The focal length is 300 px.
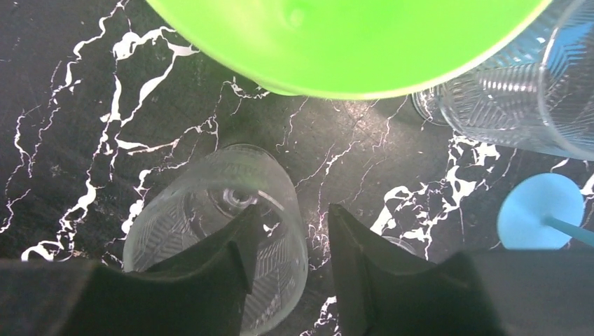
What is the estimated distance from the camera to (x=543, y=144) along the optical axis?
127 mm

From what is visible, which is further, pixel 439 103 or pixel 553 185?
pixel 553 185

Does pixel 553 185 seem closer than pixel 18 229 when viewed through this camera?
No

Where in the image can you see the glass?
(210, 210)

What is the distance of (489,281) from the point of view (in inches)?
1.41

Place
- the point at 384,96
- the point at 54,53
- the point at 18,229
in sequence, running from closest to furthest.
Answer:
the point at 384,96
the point at 54,53
the point at 18,229

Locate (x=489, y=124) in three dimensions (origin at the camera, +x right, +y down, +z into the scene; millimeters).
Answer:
(98, -24, 154)

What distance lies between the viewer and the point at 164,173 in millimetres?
216

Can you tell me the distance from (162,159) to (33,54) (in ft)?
0.332

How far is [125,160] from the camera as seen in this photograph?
211mm

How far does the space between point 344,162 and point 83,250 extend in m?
0.204

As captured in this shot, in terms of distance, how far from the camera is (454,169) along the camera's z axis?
0.770 ft

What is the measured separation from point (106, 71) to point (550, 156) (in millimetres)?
334

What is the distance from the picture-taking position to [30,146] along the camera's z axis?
0.667 ft

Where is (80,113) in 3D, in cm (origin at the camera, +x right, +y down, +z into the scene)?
(-14.6, -3.8, 20.1)

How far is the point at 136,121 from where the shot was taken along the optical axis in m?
0.206

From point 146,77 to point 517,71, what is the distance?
0.208 meters

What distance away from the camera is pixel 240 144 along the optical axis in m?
0.216
